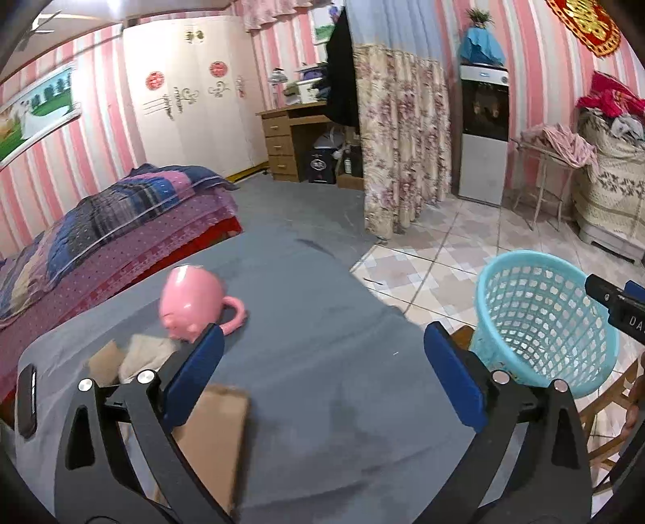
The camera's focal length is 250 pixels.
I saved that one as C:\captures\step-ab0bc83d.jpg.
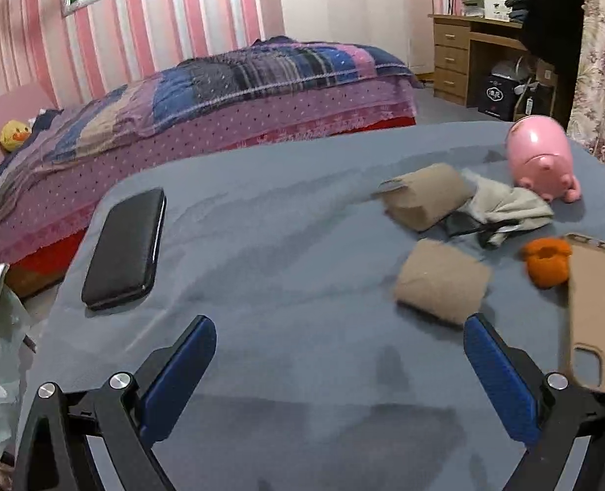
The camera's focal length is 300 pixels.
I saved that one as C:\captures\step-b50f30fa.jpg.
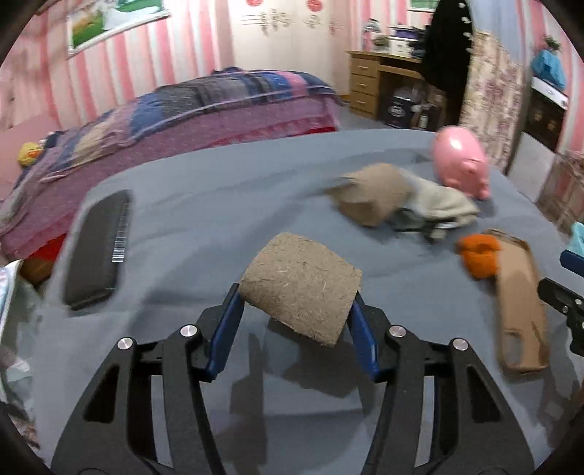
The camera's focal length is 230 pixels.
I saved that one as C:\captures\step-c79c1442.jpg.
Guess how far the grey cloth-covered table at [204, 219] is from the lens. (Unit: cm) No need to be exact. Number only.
20

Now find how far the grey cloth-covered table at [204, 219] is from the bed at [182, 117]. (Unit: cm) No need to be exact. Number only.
81

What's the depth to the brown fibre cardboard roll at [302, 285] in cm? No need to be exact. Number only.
10

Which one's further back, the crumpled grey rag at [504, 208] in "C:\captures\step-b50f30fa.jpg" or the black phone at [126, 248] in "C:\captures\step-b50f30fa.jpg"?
black phone

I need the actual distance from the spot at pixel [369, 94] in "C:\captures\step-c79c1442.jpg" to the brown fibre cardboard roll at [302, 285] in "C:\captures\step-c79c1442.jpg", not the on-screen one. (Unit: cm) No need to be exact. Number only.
241

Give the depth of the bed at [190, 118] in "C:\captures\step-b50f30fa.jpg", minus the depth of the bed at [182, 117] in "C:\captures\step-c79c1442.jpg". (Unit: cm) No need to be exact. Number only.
14

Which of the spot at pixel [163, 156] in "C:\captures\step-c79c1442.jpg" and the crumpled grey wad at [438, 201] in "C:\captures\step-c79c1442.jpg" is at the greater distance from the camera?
spot at pixel [163, 156] in "C:\captures\step-c79c1442.jpg"

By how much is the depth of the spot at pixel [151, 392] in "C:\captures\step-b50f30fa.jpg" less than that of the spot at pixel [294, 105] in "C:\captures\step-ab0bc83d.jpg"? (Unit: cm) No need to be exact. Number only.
179

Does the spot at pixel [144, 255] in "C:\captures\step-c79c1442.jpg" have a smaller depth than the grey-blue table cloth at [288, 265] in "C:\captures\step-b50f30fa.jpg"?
yes

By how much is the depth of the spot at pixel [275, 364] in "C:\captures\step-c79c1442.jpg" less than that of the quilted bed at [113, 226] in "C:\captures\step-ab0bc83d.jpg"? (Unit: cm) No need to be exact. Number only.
68

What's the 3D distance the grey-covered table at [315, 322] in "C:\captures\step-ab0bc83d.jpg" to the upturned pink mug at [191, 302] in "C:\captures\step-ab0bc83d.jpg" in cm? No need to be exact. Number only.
14

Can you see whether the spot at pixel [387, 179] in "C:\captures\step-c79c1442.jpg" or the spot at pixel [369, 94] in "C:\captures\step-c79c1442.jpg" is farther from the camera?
spot at pixel [369, 94] in "C:\captures\step-c79c1442.jpg"

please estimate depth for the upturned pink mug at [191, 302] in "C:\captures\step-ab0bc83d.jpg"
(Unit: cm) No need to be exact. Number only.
24

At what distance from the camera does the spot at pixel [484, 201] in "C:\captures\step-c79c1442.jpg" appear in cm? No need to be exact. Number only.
21

